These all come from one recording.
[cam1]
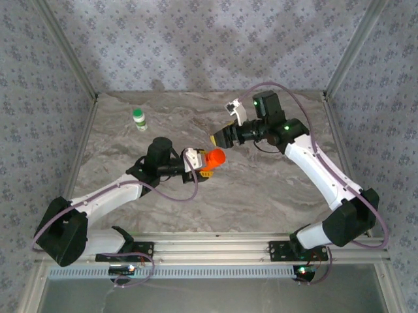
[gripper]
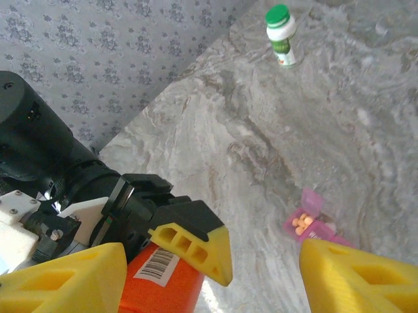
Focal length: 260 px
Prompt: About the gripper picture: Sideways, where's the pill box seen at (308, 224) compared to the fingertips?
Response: Seen from the wrist camera, the pill box seen at (308, 224) is offset from the fingertips by 13.1 centimetres to the right.

